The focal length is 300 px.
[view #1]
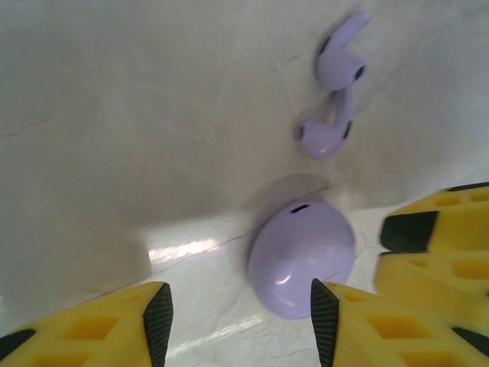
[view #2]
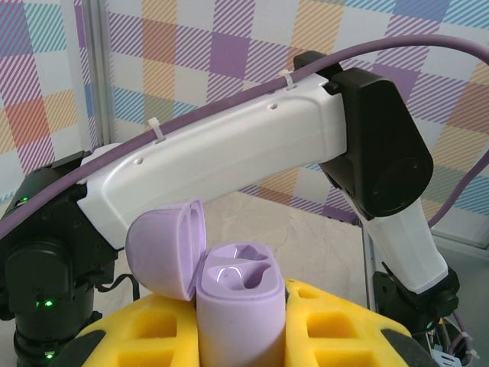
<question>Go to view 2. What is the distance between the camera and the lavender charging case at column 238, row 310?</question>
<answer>58 millimeters or so.</answer>
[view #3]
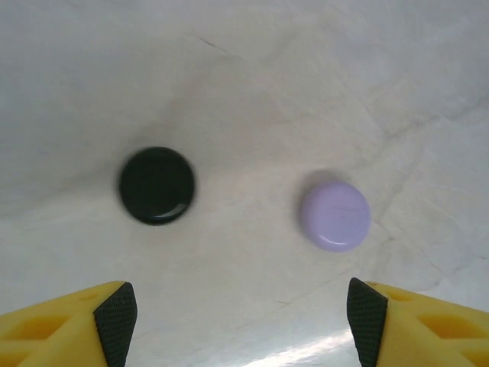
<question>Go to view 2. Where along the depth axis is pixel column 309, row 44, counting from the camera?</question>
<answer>It's roughly 621 millimeters from the lens.</answer>
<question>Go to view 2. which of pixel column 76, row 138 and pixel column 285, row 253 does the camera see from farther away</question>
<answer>That's pixel column 76, row 138.</answer>
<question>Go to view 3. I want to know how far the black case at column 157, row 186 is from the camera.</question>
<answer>Close to 182 millimeters.</answer>
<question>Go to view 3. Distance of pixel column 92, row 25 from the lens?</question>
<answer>About 201 millimeters from the camera.</answer>
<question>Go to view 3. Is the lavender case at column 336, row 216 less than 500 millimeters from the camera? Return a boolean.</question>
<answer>True</answer>
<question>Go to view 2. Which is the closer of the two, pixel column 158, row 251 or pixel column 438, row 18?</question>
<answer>It's pixel column 158, row 251.</answer>
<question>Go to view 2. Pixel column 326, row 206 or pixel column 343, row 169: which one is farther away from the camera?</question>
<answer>That's pixel column 326, row 206.</answer>
